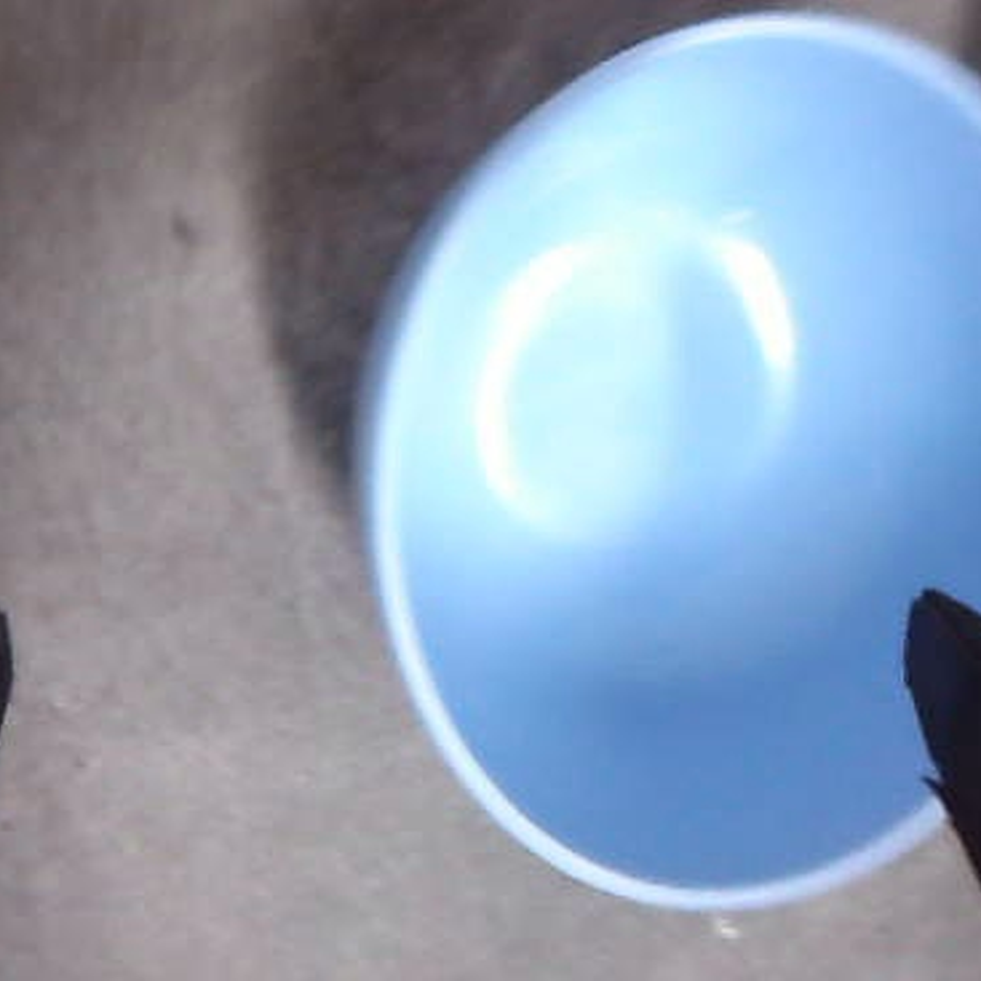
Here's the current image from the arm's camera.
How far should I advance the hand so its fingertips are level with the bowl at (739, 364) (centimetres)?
around 11.8 cm
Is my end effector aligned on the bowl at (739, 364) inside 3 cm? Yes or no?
no
